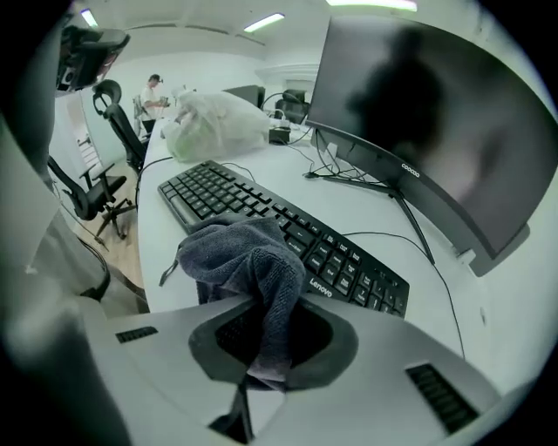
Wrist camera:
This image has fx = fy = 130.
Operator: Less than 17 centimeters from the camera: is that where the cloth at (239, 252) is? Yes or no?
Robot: Yes.
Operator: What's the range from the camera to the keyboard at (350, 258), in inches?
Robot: 5.7 inches.
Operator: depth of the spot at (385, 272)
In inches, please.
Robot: 5.4 inches.
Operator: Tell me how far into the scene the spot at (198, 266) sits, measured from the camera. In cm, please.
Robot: 10.8 centimeters.
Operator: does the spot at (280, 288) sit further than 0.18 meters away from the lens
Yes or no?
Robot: No.
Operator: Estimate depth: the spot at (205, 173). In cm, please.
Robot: 22.6 centimeters.
